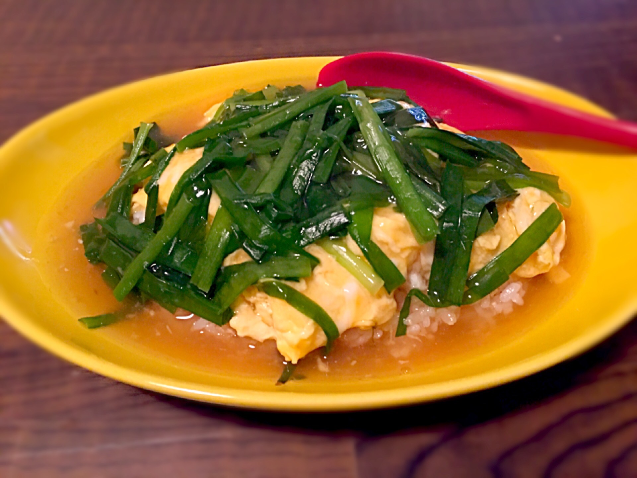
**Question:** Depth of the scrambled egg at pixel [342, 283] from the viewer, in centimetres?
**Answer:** approx. 19.8 cm

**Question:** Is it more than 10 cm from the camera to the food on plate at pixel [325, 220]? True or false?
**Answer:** true

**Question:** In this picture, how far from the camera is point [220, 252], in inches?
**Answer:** approx. 7.9 in

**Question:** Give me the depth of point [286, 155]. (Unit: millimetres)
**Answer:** approx. 211 mm

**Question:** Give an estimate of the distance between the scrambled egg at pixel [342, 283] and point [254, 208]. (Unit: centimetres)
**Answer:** approx. 3.9 cm

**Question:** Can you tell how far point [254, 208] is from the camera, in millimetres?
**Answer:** approx. 200 mm

